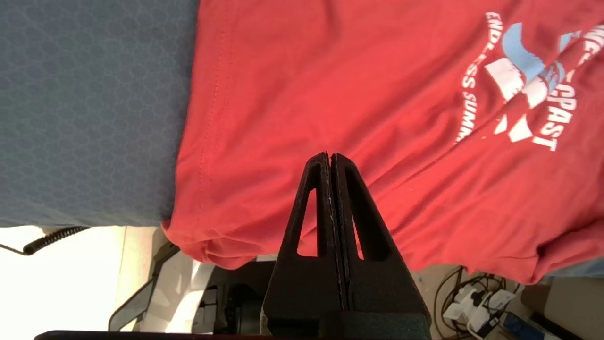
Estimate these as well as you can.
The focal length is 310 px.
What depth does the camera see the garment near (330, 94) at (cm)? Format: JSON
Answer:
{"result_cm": 20.2}
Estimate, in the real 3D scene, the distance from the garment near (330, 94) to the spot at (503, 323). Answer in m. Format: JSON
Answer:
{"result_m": 1.442}
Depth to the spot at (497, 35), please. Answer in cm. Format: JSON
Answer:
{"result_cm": 24.0}
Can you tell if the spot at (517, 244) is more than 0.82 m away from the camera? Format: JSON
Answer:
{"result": false}
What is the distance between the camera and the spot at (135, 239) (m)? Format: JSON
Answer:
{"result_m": 0.748}
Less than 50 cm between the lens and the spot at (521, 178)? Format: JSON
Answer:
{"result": true}
